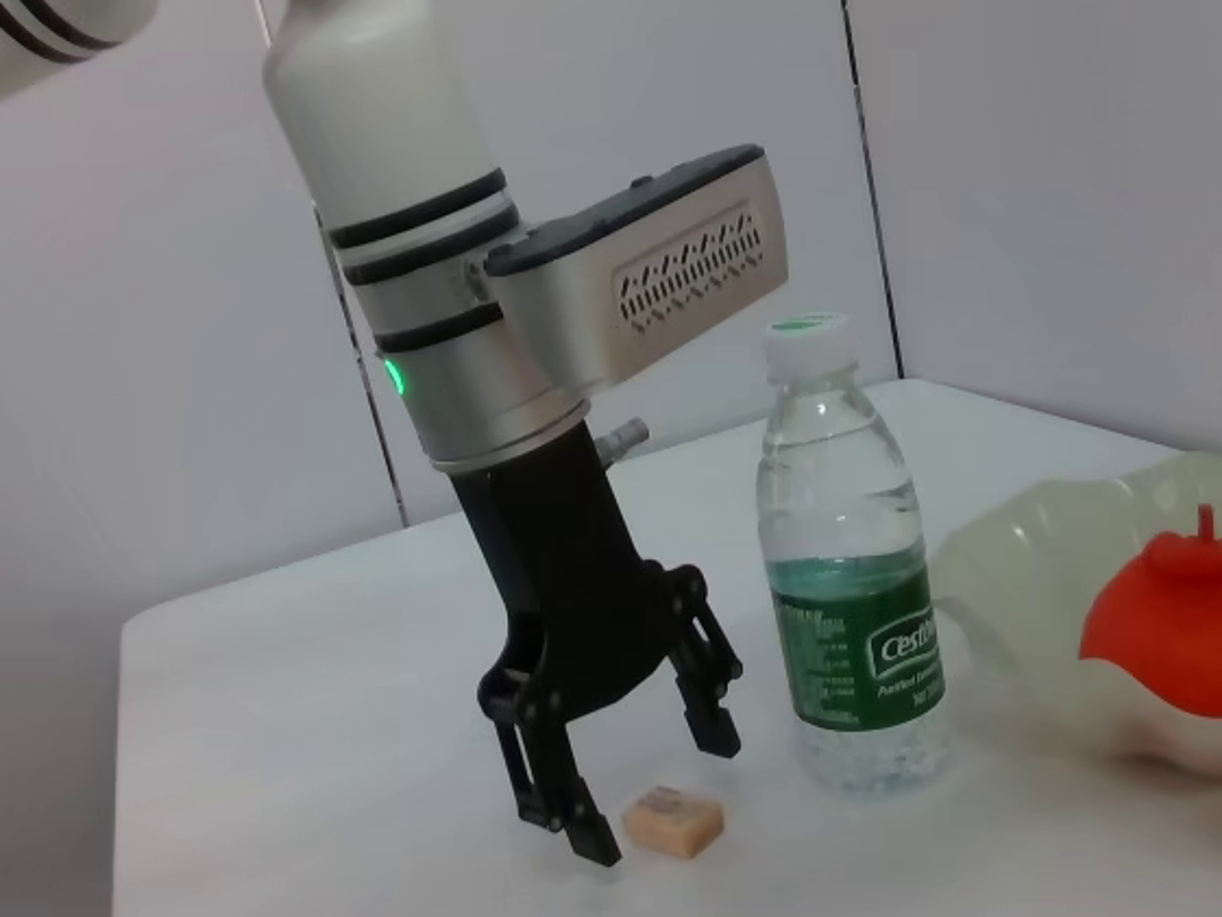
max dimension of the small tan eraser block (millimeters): 33
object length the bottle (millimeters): 178
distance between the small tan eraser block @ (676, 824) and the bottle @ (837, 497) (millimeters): 132
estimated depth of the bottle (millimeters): 467
